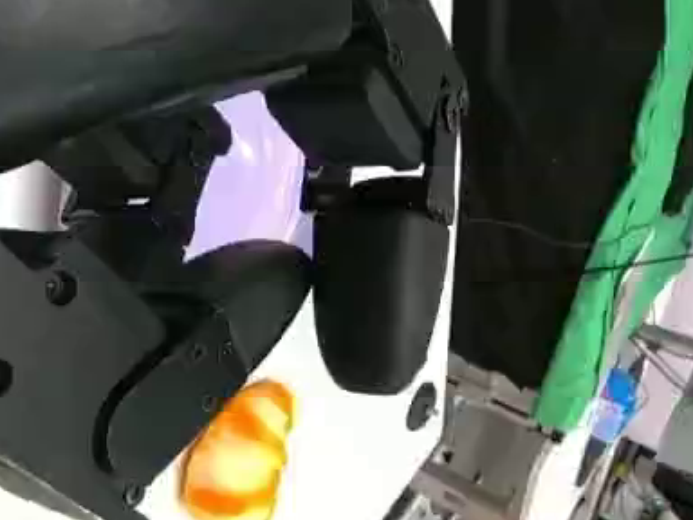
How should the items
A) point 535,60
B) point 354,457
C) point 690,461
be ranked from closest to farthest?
1. point 354,457
2. point 535,60
3. point 690,461

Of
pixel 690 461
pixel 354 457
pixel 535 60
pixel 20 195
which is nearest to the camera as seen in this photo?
pixel 20 195

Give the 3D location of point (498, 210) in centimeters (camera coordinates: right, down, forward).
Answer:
(21.0, -6.9, 97.4)

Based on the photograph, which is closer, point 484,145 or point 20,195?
point 20,195

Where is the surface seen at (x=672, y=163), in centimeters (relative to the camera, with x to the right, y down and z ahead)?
(46.1, -13.7, 98.7)

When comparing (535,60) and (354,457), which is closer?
(354,457)

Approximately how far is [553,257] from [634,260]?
14.3 cm

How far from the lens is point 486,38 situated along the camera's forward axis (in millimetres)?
907

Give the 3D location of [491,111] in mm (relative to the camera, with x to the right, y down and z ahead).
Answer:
(193, -199, 933)

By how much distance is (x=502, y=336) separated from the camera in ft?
3.408

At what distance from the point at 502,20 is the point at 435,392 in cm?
47.5

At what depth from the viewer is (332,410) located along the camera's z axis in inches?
23.37

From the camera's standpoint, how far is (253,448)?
445 millimetres

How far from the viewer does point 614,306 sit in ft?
3.312

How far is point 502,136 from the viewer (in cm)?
93.7

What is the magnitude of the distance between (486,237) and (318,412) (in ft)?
1.638

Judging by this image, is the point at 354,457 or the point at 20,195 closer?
the point at 20,195

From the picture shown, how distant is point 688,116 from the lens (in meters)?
0.990

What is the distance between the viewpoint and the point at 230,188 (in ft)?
1.299

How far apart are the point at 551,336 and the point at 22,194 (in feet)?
2.732

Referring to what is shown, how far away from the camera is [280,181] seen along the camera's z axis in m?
0.432

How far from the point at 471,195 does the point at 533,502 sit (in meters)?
0.524

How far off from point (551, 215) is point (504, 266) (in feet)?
0.340
